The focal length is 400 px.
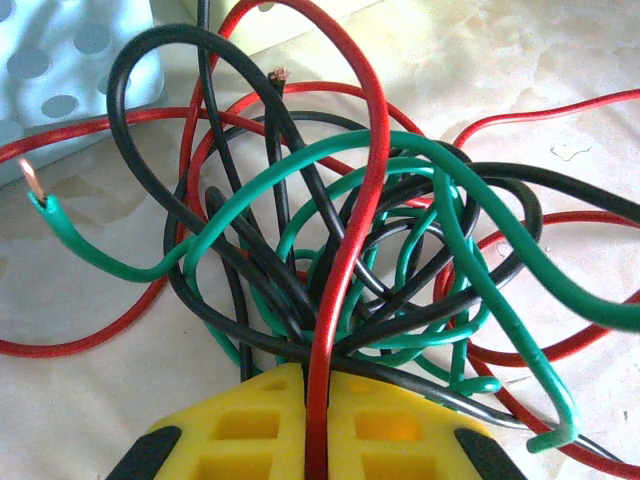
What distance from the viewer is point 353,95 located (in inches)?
5.63

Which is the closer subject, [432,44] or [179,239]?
[179,239]

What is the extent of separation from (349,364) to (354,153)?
8.1 cm

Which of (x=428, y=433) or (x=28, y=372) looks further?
(x=28, y=372)

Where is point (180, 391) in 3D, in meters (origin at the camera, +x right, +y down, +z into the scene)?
(-0.036, 0.040, 0.105)

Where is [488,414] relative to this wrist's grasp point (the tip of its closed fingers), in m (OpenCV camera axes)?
(0.043, 0.009, 0.004)

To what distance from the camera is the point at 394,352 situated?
0.11 meters

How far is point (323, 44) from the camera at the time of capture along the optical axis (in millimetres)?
151

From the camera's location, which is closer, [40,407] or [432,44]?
[40,407]

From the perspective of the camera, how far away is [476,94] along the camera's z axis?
0.508 ft

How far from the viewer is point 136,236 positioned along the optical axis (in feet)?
0.38

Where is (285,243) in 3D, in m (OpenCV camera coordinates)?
(-0.007, 0.000, 0.097)

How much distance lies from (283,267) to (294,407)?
2.8 centimetres

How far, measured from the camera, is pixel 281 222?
10.5 cm

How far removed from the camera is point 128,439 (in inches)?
3.94

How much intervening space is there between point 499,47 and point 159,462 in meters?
0.19

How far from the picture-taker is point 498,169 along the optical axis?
8.2 centimetres

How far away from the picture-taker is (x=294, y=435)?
62mm

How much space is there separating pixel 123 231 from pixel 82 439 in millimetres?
56

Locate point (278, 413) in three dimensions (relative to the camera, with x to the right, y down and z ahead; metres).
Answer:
(-0.006, 0.031, 0.070)

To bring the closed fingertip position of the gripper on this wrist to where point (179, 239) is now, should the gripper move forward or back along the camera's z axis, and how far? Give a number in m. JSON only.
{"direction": "forward", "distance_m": 0.022}

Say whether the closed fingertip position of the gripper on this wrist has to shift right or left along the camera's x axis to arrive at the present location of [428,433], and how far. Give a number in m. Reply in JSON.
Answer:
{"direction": "right", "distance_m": 0.018}

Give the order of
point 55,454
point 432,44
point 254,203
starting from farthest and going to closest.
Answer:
point 432,44 > point 254,203 > point 55,454

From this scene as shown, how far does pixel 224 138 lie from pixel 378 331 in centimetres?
7.3

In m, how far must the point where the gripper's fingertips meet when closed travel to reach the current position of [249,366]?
0.02

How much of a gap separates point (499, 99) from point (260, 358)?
134 mm

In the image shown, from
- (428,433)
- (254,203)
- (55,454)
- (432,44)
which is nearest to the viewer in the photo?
(428,433)
